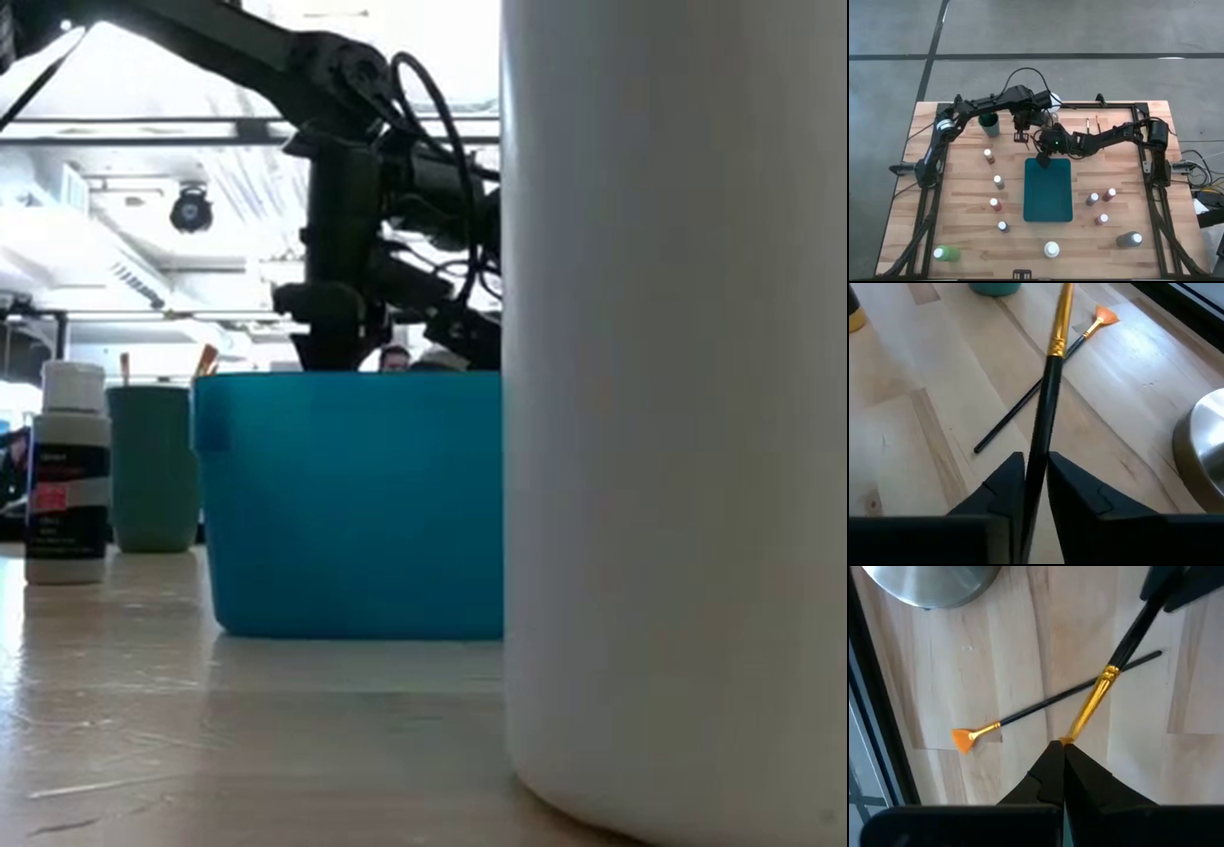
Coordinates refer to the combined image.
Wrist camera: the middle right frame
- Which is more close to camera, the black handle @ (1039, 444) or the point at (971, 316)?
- the black handle @ (1039, 444)
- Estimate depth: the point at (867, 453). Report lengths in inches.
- 5.6 inches
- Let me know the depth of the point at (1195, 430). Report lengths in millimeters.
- 153 millimeters
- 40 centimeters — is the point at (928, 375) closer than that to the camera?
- yes
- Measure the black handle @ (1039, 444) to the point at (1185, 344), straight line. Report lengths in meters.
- 0.191 meters
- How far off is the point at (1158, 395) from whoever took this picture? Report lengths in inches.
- 7.4 inches
